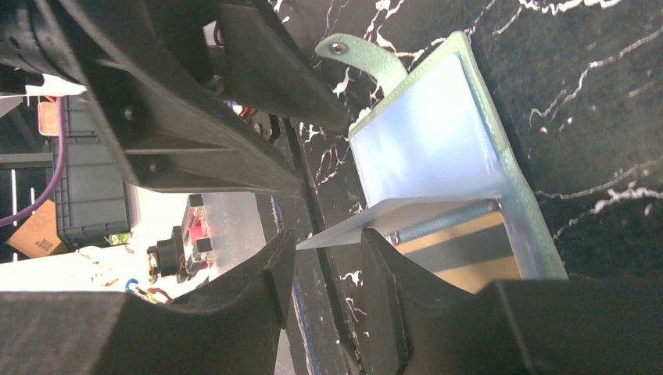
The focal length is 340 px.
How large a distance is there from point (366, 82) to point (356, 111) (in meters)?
0.021

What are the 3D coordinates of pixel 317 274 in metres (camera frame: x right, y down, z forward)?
(-0.014, 0.078, 0.315)

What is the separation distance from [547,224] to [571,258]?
0.57 inches

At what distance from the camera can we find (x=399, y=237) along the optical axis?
0.610ft

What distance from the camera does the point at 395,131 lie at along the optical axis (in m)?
0.182

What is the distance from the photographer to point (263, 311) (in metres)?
0.082

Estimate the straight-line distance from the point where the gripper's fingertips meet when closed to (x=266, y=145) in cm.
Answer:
4.7

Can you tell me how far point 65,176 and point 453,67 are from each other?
2.418 meters

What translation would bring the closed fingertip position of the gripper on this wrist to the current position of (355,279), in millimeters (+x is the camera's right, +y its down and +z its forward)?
(19, 47, 103)

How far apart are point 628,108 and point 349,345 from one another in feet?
0.799

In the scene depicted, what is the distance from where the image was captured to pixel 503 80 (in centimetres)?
13.9

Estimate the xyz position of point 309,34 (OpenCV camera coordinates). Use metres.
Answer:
(-0.019, -0.128, 0.276)

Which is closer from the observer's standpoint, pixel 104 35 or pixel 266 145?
pixel 104 35

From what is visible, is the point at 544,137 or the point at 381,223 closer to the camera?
the point at 544,137

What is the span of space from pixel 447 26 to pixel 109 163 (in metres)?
2.422

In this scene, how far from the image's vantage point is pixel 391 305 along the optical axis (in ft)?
0.262

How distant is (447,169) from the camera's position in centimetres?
15.4

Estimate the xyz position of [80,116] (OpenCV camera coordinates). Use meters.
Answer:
(-1.604, -0.473, 2.134)

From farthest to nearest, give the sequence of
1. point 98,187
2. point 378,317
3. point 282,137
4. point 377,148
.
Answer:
point 98,187
point 282,137
point 377,148
point 378,317

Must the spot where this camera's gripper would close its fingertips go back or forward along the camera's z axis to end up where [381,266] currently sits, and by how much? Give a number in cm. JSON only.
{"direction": "back", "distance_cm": 5.3}

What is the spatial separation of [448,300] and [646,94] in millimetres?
95

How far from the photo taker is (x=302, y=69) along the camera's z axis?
0.185 m

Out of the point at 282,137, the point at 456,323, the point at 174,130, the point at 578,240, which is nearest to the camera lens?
the point at 456,323

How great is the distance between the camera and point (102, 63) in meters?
0.126

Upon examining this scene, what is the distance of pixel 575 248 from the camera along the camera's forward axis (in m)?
0.122

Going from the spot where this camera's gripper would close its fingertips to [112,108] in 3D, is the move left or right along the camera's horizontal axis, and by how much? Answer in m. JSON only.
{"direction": "left", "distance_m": 0.087}

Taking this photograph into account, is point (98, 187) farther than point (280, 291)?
Yes
